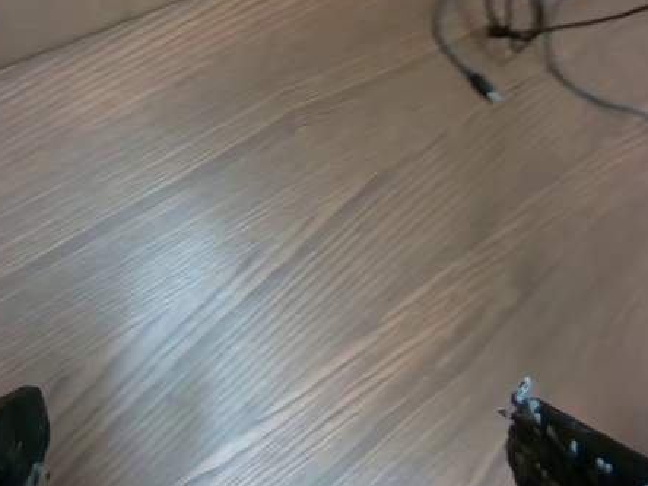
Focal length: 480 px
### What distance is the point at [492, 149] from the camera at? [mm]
567

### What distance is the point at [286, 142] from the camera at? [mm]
473

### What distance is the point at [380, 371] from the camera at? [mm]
448

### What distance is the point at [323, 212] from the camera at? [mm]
468

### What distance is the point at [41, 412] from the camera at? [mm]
88

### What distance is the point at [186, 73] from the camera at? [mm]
453

